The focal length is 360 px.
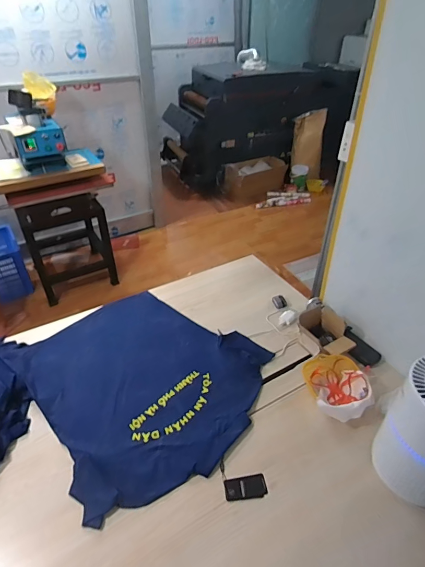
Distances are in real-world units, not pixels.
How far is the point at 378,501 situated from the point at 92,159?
215.5 cm

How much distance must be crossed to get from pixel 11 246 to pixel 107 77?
135.9 centimetres

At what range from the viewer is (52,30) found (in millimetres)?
2199

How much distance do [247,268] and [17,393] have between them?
942 mm

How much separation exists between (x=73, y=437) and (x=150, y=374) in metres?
0.272

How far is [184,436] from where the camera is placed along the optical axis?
3.106 feet

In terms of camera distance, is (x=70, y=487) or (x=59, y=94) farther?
(x=59, y=94)

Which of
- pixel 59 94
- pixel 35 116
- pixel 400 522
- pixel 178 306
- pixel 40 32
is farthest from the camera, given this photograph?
pixel 59 94

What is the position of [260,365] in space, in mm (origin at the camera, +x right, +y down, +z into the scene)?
(152, 262, 1155)

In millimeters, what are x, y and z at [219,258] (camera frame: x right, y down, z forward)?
(53, -204, 2928)

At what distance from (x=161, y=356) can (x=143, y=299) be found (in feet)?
0.986

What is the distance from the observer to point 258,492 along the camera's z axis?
847 mm

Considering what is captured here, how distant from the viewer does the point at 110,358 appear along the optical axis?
3.846 ft

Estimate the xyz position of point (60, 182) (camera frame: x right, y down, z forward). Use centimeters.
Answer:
(-87.3, -58.2, 209.1)

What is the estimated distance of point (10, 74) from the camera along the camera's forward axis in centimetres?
220.4

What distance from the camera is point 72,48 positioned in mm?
2295

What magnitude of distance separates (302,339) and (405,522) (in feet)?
1.757

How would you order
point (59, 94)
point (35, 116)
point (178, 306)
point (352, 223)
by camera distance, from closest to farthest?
point (352, 223) → point (178, 306) → point (35, 116) → point (59, 94)

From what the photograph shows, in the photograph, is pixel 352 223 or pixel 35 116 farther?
pixel 35 116

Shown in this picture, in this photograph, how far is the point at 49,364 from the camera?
3.747ft

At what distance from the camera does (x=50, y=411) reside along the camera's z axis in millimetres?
1012

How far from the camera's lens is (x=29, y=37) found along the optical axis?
2.164 metres

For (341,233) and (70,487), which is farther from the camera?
(341,233)
